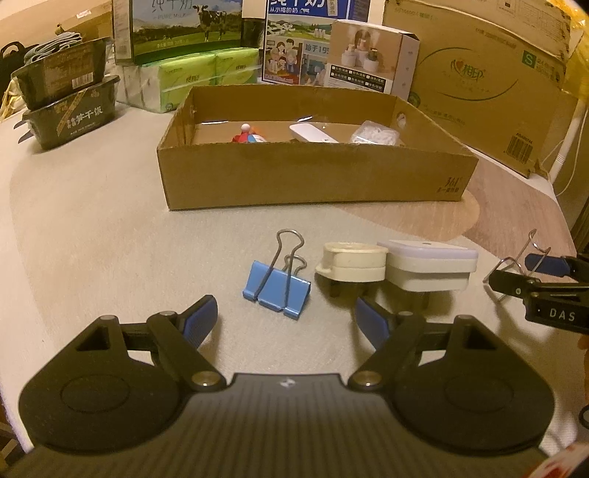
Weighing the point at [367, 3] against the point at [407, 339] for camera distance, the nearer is the point at [407, 339].
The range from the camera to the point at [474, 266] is 5.9 in.
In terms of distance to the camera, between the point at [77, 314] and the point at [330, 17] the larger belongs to the point at [330, 17].
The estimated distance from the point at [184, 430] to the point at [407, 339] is 2.7 in.
